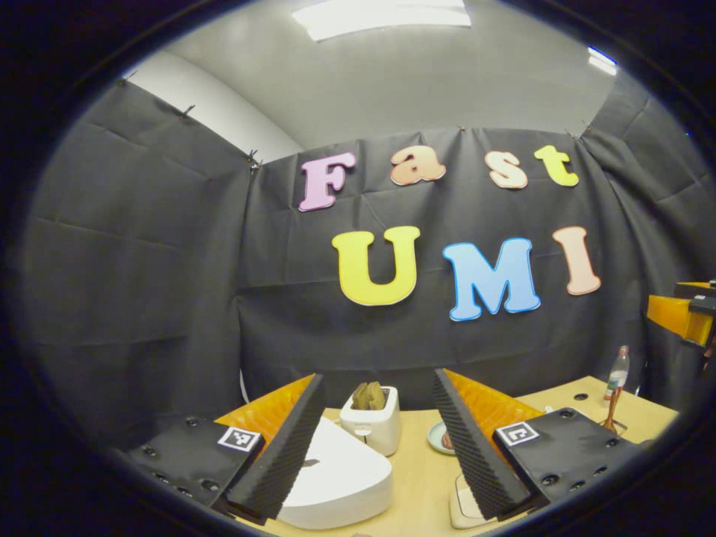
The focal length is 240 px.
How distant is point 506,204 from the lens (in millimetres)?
787

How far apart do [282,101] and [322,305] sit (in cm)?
288.9

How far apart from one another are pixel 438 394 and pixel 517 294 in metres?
0.786

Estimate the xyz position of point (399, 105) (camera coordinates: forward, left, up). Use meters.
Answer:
(2.126, -0.438, 2.162)

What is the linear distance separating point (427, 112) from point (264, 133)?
1992mm

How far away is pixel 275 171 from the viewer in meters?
1.310

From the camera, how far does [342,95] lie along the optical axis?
6.773 feet

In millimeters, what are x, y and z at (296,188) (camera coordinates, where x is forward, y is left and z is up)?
(1217, 345, 501)

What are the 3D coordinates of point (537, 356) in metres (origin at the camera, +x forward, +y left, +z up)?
(0.622, -0.642, -0.365)

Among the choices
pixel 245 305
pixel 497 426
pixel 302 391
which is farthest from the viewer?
pixel 245 305

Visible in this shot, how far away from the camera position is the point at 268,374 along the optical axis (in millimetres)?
986

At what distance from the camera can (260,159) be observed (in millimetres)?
1449

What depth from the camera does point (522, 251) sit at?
0.735m

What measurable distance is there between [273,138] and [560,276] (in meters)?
3.273

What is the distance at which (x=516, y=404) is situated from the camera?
3.10 inches

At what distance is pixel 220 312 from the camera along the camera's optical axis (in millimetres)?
1003

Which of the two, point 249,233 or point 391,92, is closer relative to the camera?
point 249,233

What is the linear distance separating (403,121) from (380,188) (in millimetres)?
2202

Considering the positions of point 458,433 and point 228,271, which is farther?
point 228,271

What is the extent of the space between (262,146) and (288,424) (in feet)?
10.004

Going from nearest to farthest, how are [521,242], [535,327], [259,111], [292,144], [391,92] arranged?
[535,327], [521,242], [391,92], [259,111], [292,144]

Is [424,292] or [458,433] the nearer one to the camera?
[458,433]

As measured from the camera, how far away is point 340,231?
1041 mm
